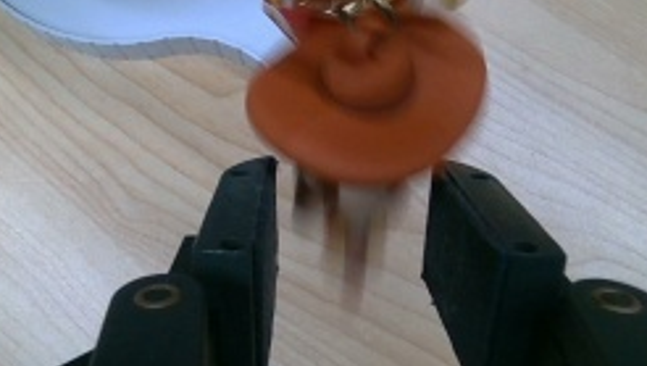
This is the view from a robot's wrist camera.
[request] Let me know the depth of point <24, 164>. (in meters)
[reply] Somewhere near 0.234 meters.
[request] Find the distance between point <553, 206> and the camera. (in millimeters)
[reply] It's about 227 millimeters away.
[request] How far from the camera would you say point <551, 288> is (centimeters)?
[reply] The camera is 7.4 centimeters from point <551, 288>.
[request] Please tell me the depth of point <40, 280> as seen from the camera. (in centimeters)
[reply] Around 22.6 centimeters.
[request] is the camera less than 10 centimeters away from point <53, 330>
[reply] No
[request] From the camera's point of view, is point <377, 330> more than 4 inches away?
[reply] Yes
